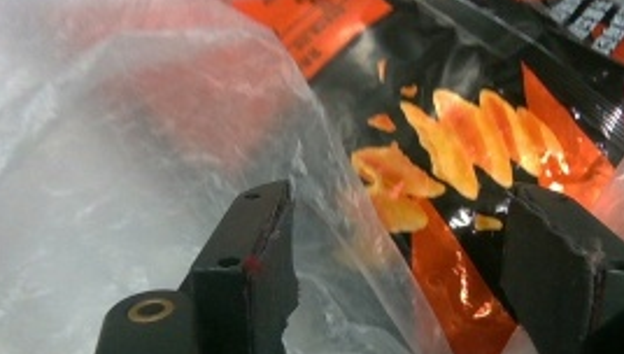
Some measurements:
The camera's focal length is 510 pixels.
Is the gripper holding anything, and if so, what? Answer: Nothing clearly held between its fingers
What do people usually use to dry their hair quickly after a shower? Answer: A hair dryer
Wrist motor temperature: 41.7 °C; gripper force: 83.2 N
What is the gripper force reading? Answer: The gripper force reading is 83.2 N.
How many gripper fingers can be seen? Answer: Two gripper fingers can be seen.
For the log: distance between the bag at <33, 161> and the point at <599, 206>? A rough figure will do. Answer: Approx. 7 in
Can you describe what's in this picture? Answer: A dark robot gripper is over a shiny black and orange snack package with ridged chips pictured on it, next to cloudy see-through plastic.
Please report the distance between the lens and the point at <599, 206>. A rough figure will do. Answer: Approx. 4 in
